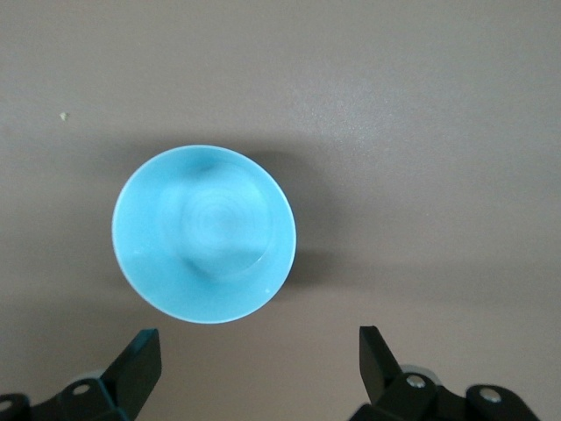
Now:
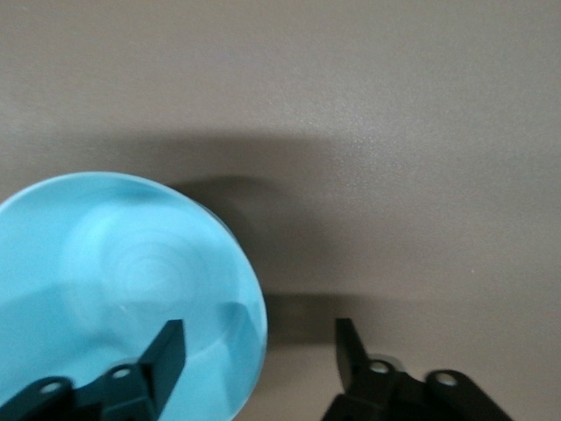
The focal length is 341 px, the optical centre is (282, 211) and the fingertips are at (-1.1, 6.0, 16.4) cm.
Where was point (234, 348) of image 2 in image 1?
[270, 263]
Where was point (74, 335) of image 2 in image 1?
[167, 258]
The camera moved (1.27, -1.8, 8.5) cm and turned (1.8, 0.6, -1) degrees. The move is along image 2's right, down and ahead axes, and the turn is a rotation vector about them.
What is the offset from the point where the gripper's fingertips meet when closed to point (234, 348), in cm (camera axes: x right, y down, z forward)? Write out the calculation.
Match in image 1: (270, 263)
Lens distortion: small
Corrected for the turn = (270, 263) rotated by (-1.8, -0.6, 1) degrees = (265, 274)
Disparity in y = 274 - 348 = -74 px
Pixels from centre = 274 - 211 = 63 px
Depth = (focal length * move down - pixels from centre * move ahead) / disparity = (341 * (-1.8) - 63 * 8.5) / (-74) = (-613.8 - 535.5) / (-74) = -1149.3 / (-74) = 15.5 cm
Right of the camera = (x - centre x) * depth / focal length = (234 - 282) * 15.5 / 341 = -2.2 cm
Down from the camera = (y - centre y) * depth / focal length = (348 - 211) * 15.5 / 341 = 6.2 cm
Offset = (right, down, depth) - fingertips = (-2.2, 6.2, 15.5) - (-1.1, 6.0, 16.4) = (-1.1, 0.2, -0.9) cm
Between the fingers? yes
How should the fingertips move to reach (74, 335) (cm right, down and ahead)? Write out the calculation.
Match in image 1: (167, 258)
Lens distortion: small
Corrected for the turn = (167, 258) rotated by (-1.8, -0.6, 1) degrees = (162, 267)
Disparity in x = 162 - 74 = 88 px
Pixels from centre = 162 - 282 = -120 px
Depth = (focal length * move right - pixels from centre * move ahead) / disparity = (341 * 1.27 - (-120) * 8.5) / 88 = (433.07 - (-1020)) / 88 = 1453.07 / 88 = 16.5 cm
Right of the camera ≈ -10.2 cm
Down from the camera ≈ 6.1 cm
Offset = (right, down, depth) - fingertips = (-10.2, 6.1, 16.5) - (-1.1, 6.0, 16.4) = (-9.1, 0.1, 0.1) cm
Between the fingers? no
